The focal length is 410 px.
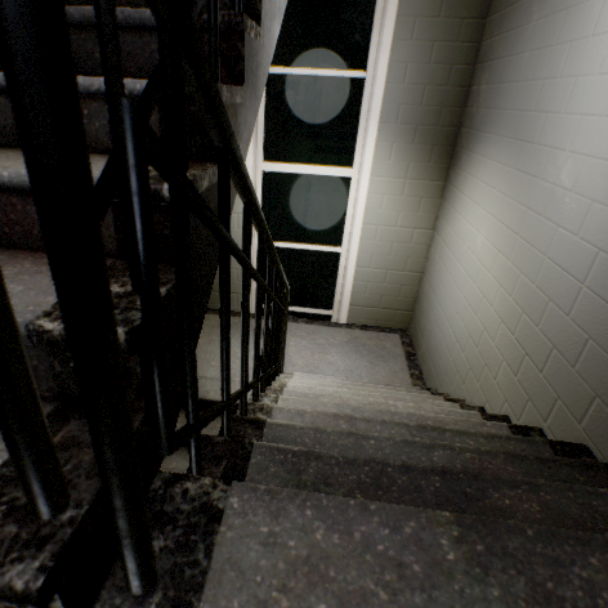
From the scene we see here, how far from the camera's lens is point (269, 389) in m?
2.50

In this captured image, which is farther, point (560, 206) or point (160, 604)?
point (560, 206)

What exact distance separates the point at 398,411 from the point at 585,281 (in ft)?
3.40

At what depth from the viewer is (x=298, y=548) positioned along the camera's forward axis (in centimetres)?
69

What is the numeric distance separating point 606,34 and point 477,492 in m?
2.29

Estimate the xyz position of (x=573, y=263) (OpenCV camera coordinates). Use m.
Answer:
(1.28, -0.18, 2.14)

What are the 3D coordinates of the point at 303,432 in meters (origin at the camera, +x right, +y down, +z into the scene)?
(-0.01, 0.47, 1.45)

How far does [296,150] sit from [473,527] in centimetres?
445

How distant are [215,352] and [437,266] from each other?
250 centimetres

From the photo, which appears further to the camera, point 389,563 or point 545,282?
point 545,282

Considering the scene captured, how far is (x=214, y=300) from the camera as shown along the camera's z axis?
5.30m

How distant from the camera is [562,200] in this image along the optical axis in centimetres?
233

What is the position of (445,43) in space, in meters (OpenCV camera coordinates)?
(1.24, -2.31, 4.10)

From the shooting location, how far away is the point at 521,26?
3.24m

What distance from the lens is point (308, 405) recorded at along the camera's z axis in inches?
84.0

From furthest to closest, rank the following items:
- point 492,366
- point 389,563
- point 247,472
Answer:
point 492,366 → point 247,472 → point 389,563

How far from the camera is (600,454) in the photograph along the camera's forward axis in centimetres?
172

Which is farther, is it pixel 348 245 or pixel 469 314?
pixel 348 245

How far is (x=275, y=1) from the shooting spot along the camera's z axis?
1747mm

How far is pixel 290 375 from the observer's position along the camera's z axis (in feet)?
11.7

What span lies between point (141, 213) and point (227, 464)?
782mm

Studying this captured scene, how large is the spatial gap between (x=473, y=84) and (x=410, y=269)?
184 cm

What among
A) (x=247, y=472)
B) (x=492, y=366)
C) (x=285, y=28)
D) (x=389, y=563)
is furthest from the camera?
(x=285, y=28)
